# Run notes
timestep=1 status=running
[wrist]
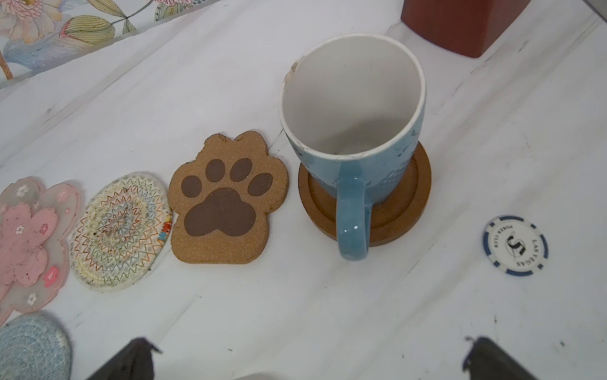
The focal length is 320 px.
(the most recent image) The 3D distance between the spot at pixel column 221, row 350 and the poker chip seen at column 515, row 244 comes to 0.228 metres.
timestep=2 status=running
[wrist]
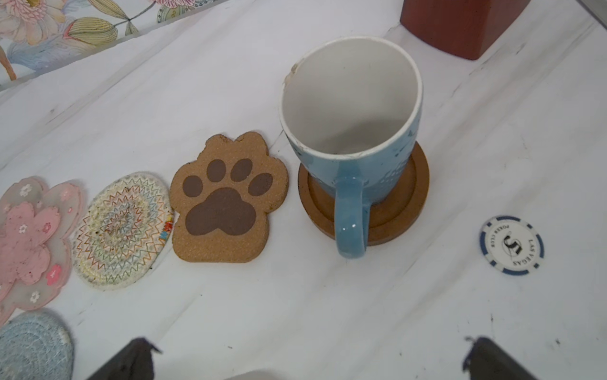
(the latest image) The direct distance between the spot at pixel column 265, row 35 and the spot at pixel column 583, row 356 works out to 0.391 metres.
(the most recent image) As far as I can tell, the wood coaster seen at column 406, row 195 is 0.255 metres from the camera.
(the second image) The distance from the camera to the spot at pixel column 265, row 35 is 0.380 metres.
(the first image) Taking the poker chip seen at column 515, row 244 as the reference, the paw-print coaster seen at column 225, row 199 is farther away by 0.065 metres.
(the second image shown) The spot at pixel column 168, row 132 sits 0.353 metres from the camera.
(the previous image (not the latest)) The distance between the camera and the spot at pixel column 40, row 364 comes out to 0.275 metres.
